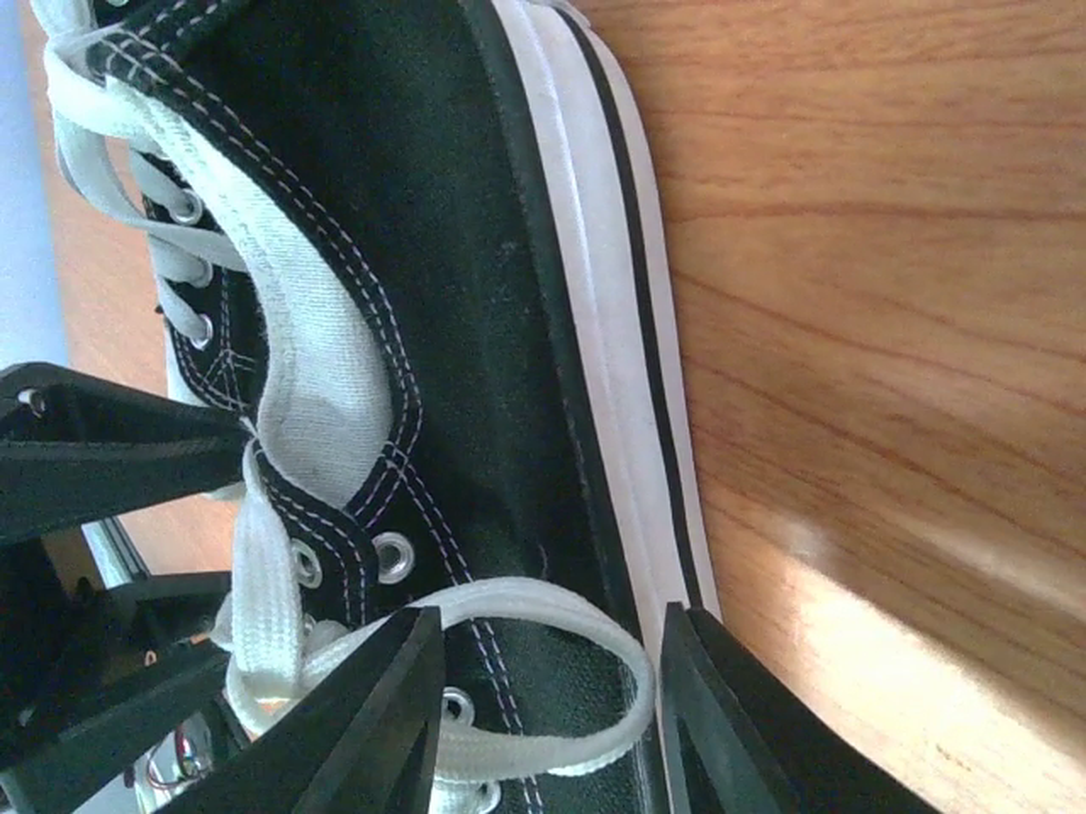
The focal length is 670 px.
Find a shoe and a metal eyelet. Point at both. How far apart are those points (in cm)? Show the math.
Shoe: pixel (425, 170), depth ~ 10.5 cm
Metal eyelet: pixel (394, 546), depth ~ 11.9 cm
Difference across the image ~ 6.3 cm
Depth difference = 11.9 - 10.5 = 1.4 cm
Total distance = sqrt(difference across the image**2 + depth difference**2) = sqrt(6.3**2 + 1.4**2) = 6.5 cm
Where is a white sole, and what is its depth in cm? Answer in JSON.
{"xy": [552, 63], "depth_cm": 9.6}
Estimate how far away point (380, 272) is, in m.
0.115
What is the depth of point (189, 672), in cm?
15.8
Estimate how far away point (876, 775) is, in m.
0.052
